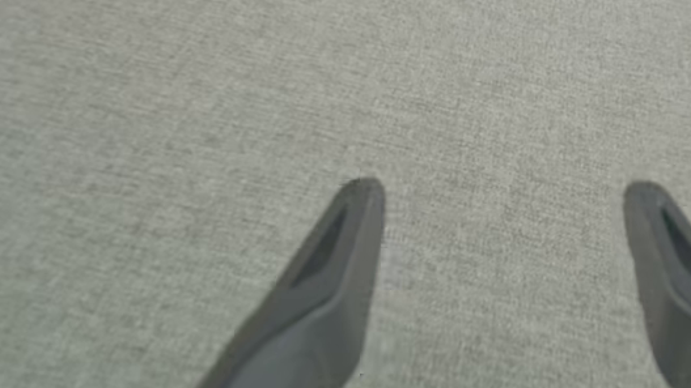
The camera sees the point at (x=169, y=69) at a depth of 20.2 centimetres.
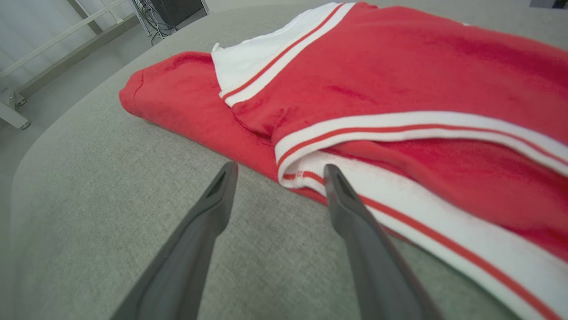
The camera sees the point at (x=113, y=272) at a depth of 12.2 centimetres.
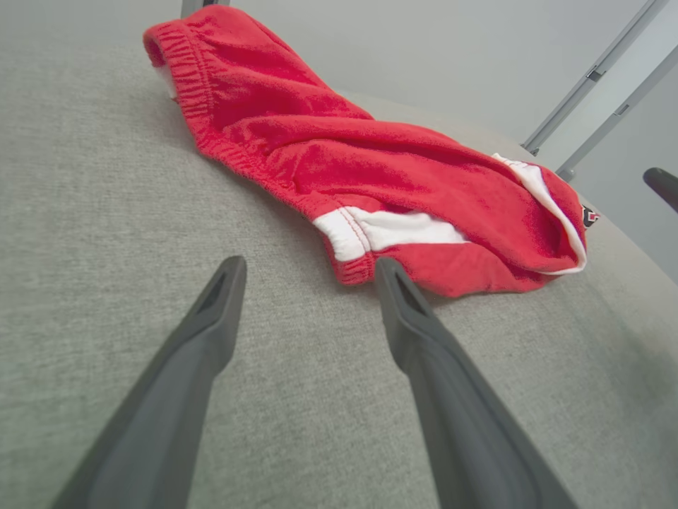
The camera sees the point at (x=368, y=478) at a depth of 11.9 centimetres.
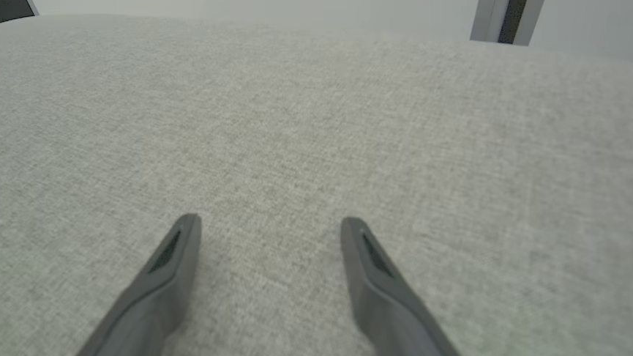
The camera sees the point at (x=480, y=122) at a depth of 14.8 centimetres.
